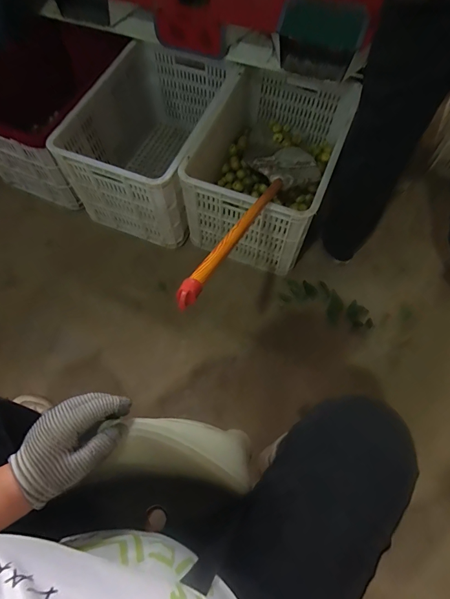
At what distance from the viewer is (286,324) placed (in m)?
1.06

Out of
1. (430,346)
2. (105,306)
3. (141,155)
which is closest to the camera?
(430,346)

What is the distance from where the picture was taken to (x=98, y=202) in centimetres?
109.3

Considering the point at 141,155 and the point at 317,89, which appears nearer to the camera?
the point at 317,89

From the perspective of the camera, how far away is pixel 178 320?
1.06 metres

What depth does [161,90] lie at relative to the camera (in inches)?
47.68

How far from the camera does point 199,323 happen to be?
41.88 inches

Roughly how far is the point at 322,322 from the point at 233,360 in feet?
0.94

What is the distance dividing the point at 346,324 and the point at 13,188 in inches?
46.45

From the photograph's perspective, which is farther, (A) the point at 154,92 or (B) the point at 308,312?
(A) the point at 154,92

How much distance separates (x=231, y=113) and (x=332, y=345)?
2.371 feet

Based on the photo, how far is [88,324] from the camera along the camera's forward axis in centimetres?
107.3

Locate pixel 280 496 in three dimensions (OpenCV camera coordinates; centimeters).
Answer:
(7.1, 25.2, 46.1)

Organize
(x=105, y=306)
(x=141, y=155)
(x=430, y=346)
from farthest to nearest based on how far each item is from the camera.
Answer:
(x=141, y=155) → (x=105, y=306) → (x=430, y=346)

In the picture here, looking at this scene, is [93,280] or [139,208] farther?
[93,280]

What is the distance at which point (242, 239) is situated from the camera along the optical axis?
40.60 inches

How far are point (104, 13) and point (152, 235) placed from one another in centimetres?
74.8

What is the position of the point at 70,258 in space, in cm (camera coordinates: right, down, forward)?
(-49.5, -13.2, 115.8)

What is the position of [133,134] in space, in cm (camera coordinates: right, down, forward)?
(-31.5, -56.8, 124.1)

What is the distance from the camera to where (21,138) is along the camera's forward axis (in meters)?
1.01

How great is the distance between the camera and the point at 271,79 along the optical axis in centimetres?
109.4

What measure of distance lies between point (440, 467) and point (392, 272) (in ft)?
1.81

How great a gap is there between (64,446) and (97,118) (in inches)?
40.02
